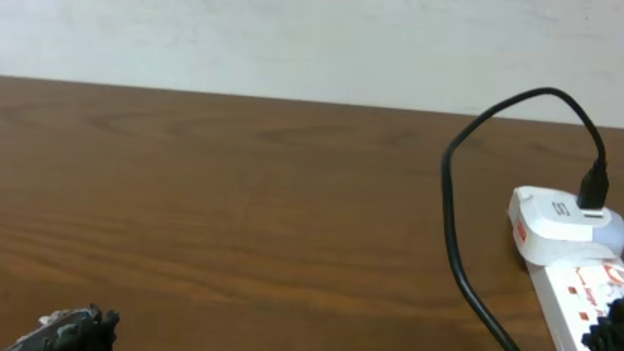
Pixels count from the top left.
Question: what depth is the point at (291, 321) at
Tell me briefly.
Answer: The depth of the point at (291, 321) is 12.4 inches.

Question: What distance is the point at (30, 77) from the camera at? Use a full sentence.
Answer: In this image, the depth of the point at (30, 77) is roughly 26.0 inches.

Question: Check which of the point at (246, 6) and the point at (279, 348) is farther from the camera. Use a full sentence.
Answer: Checking the point at (246, 6) against the point at (279, 348), the farther from the camera turns out to be the point at (246, 6).

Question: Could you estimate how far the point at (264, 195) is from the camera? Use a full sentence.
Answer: Measured from the camera, the point at (264, 195) is 17.2 inches away.

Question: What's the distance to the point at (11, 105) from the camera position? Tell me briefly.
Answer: The depth of the point at (11, 105) is 23.3 inches.

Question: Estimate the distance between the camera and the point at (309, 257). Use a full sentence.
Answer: The camera is separated from the point at (309, 257) by 14.4 inches.

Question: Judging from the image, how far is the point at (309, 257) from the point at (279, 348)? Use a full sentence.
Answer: A straight line from the point at (309, 257) to the point at (279, 348) would be 3.3 inches long.

